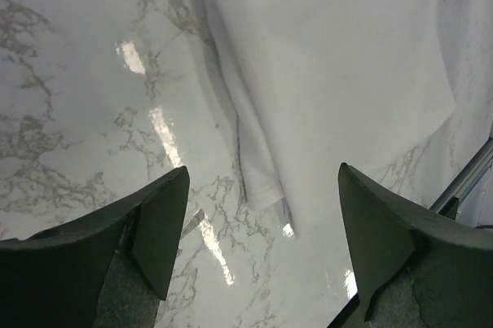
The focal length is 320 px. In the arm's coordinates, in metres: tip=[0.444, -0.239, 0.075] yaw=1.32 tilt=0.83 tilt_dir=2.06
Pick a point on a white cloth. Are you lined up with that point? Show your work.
White cloth: at (324, 30)
Spot straight below the gripper: (194, 134)
Gap right in the image ~ 0.084 m
Gap up in the image ~ 0.060 m
Image right, in the arm's axes = (cos(yaw), sin(yaw)) = (cos(1.32), sin(1.32)) = (0.248, 0.969)
Image up, in the arm's axes = (-sin(yaw), cos(yaw)) = (-0.969, 0.248)
Move = gap right * image right + gap up * image up = 0.084 * (0.248, 0.969) + 0.060 * (-0.969, 0.248) = (-0.037, 0.096) m
New position = tip + move = (0.444, -0.239) + (-0.037, 0.096) = (0.407, -0.143) m
Distance to move = sqrt((-0.037)**2 + 0.096**2) = 0.103 m
Lined up (within 0.02 m)? 0.103 >= 0.02, so no
